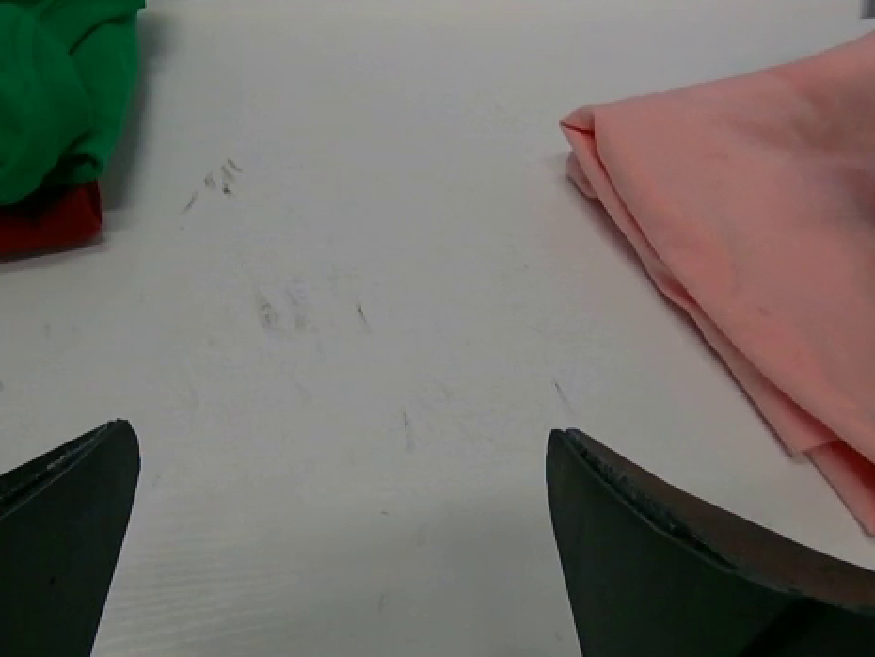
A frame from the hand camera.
how far is the hand from the pink cloth seen at (791, 200) at the finger tips
I need it in mm. No need to be exact.
~282 millimeters
